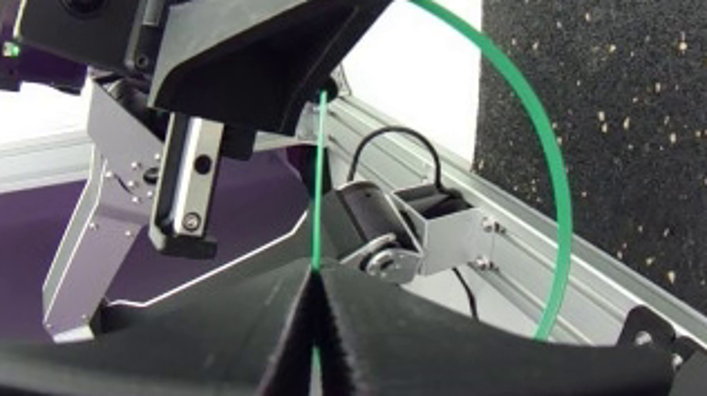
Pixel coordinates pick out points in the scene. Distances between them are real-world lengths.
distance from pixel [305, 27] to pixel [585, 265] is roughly 30 cm
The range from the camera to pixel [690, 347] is 25 cm.
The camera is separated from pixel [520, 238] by 40 cm.
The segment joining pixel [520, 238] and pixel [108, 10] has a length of 35 cm.
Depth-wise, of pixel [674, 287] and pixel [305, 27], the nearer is pixel [305, 27].
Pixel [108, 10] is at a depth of 16 cm.
